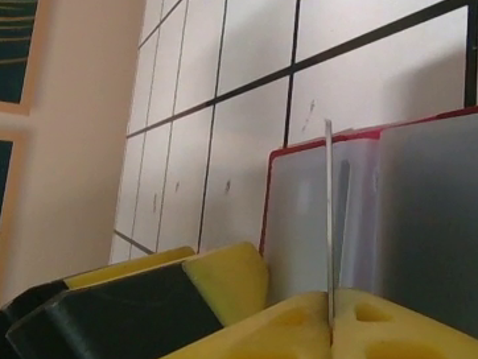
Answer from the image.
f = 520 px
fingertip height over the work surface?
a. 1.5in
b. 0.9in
a
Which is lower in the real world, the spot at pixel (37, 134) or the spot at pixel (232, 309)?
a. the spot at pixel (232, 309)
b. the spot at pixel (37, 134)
a
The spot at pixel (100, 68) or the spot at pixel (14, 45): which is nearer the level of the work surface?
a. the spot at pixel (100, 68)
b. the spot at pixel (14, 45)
a
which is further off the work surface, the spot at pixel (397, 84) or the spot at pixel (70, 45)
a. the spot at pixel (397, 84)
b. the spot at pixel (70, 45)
b
